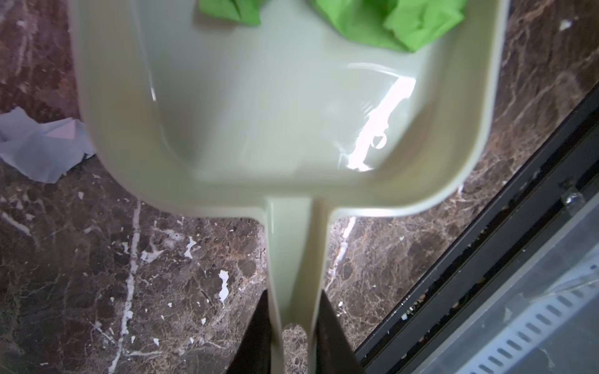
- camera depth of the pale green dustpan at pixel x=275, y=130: 8.4 cm
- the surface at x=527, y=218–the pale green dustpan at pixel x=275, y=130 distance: 21.3 cm
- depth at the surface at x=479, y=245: 17.3 cm
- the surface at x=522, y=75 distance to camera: 14.2 cm
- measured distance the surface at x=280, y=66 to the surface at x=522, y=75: 17.4 cm
